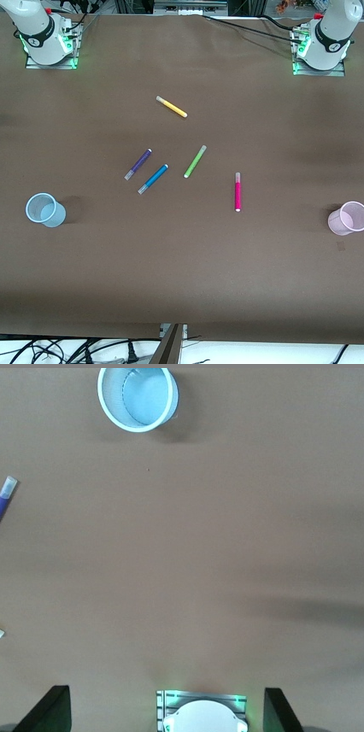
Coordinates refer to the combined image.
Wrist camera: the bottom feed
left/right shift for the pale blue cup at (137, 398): Left: 0.07 m.
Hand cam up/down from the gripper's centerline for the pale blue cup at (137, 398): Up.
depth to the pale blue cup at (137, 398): 0.48 m.
